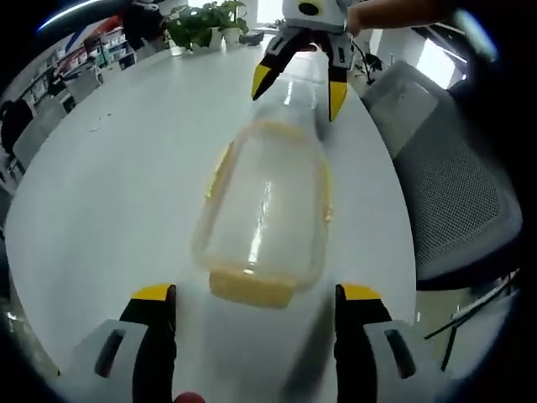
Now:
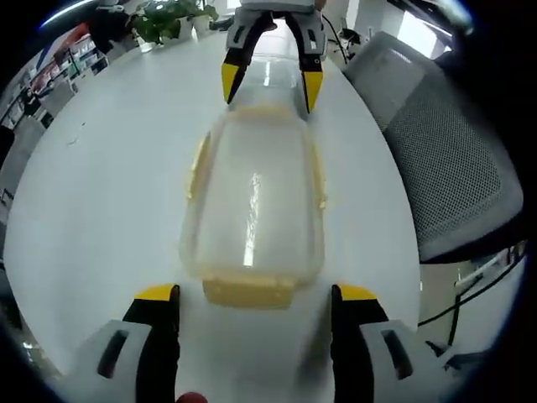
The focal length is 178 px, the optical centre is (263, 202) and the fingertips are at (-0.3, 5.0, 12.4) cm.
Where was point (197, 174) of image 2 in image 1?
[219, 175]
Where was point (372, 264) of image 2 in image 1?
[370, 275]
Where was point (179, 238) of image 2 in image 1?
[193, 233]
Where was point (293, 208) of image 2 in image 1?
[301, 217]
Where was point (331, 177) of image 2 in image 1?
[338, 194]
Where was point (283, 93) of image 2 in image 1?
[303, 112]
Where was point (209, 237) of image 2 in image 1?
[222, 233]
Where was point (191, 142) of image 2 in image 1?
[213, 146]
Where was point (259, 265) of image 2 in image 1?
[264, 264]
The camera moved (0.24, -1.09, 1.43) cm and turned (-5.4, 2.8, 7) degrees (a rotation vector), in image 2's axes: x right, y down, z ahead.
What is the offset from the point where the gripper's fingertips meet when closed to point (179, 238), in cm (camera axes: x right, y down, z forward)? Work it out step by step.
Same point in image 1: (193, 233)
Lens distortion: too large to triangulate
Depth by eye ~ 13.5 cm
Right of the camera ~ -7.0 cm
Down from the camera ~ 3.0 cm
From the fingertips = (right, down, depth) - fingertips = (-7.0, 3.0, 13.5) - (-0.3, 5.0, 12.4) = (-6.7, -2.0, 1.1) cm
Is that point where the fingertips would close? no
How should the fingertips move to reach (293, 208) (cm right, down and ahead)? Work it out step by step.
Same point in image 1: (301, 217)
Lens distortion: small
With the camera's turn undone = (301, 217) rotated by (5.4, -2.8, -7) degrees = (292, 196)
Disparity in y = 196 - 208 = -12 px
Pixels from centre = 196 - 202 = -6 px
Depth = (focal length * move down - pixels from centre * move ahead) / disparity = (178 * (-1.09) - (-6) * 1.43) / (-12) = (-194.02 - (-8.58)) / (-12) = -185.44 / (-12) = 15.5 cm
Right of the camera = (x - centre x) * depth / focal length = (293 - 263) * 15.5 / 178 = 2.6 cm
Down from the camera = (y - centre y) * depth / focal length = (208 - 202) * 15.5 / 178 = 0.5 cm
From the fingertips = (right, down, depth) - fingertips = (2.6, 0.5, 15.5) - (-0.3, 5.0, 12.4) = (2.9, -4.5, 3.1) cm
Is that point where the fingertips would close? no
